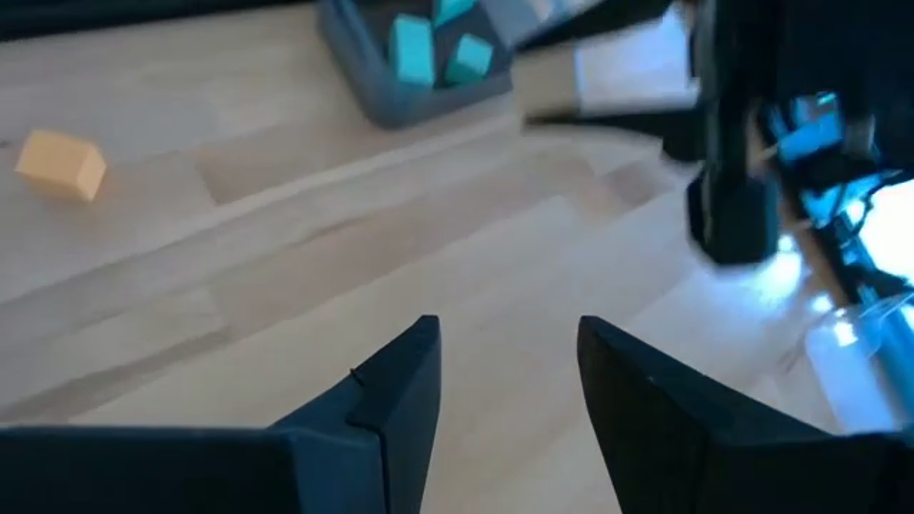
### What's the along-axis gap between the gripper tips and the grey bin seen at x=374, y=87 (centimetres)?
28.4

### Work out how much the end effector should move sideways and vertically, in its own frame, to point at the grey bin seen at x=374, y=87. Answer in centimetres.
left 7.8 and up 6.1

